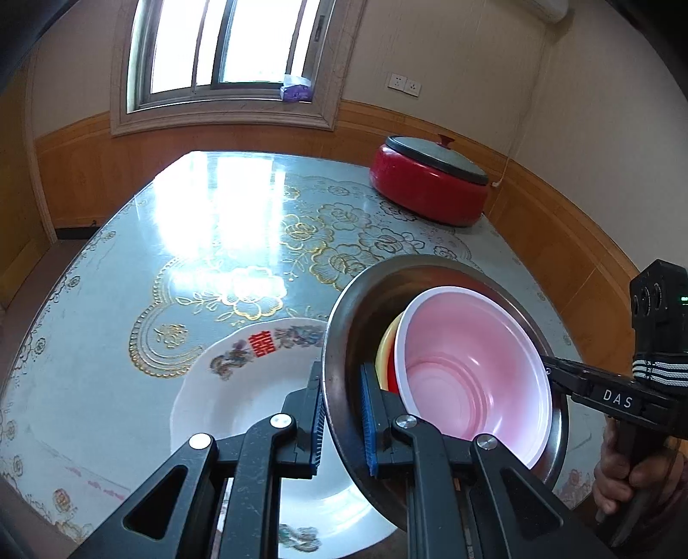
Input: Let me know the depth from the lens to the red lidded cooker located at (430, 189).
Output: ~53.8 cm
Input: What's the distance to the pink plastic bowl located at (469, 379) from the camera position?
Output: ~16.1 cm
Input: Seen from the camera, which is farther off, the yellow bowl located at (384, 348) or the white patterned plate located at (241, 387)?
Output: the white patterned plate
